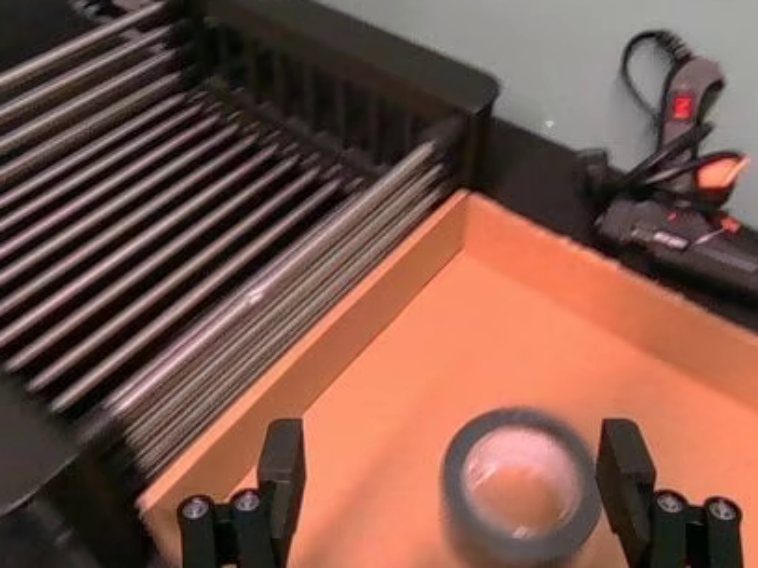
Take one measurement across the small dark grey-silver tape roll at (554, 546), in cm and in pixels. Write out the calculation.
Physical size ≈ 6.0 cm
Opposite edges: (506, 410), (533, 566)
Size in pixels = √((533 - 506)² + (566 - 410)²) = 158 px
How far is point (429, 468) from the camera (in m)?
0.300
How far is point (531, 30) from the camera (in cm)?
42.2
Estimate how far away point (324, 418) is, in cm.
31.4
